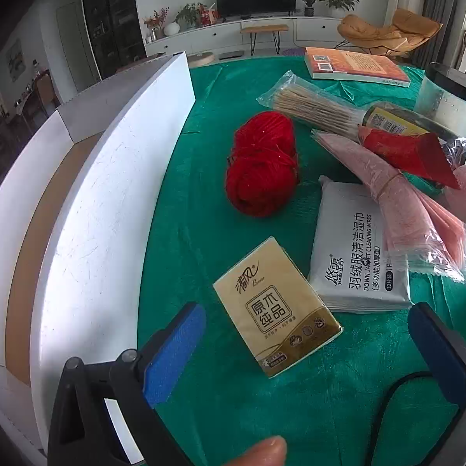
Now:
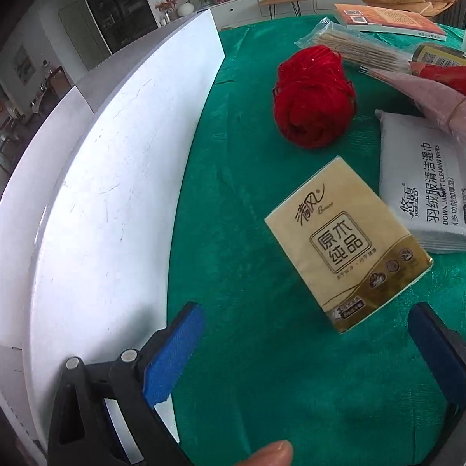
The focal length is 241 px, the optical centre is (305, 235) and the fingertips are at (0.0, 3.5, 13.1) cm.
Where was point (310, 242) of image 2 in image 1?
[245, 307]
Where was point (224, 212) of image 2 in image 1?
[182, 270]
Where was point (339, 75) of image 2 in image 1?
[286, 148]
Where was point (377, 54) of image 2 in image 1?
[331, 113]
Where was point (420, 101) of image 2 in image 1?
[357, 174]
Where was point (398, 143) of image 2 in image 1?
[333, 214]
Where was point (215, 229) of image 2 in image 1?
[175, 283]
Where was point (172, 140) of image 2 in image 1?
[140, 197]
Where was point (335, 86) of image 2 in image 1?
[279, 162]
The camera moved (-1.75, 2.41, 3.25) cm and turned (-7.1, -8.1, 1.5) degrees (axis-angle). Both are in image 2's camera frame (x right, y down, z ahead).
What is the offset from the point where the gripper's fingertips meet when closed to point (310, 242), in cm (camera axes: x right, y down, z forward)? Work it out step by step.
Same point in image 1: (245, 307)
Lens distortion: too large to triangulate
Estimated depth ≈ 11.8 cm
Right of the camera = (x - centre x) · depth / focal length = (310 - 305) · 11.8 / 241 = 0.2 cm
Down from the camera = (y - centre y) · depth / focal length = (242 - 235) · 11.8 / 241 = 0.3 cm
Offset = (right, down, depth) - fingertips = (0.2, 0.3, 11.8) - (0.0, 3.5, 13.1) = (0.2, -3.2, -1.3) cm
Is that point where the fingertips would close? no
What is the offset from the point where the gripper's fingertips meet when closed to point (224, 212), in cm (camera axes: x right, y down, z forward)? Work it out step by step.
Same point in image 1: (182, 270)
Lens distortion: too large to triangulate
Estimated depth ≈ 16.3 cm
Right of the camera ≈ -5.8 cm
Down from the camera ≈ -1.6 cm
Offset = (right, down, depth) - fingertips = (-5.8, -1.6, 16.3) - (0.0, 3.5, 13.1) = (-5.8, -5.1, 3.2) cm
Is that point where the fingertips would close? no
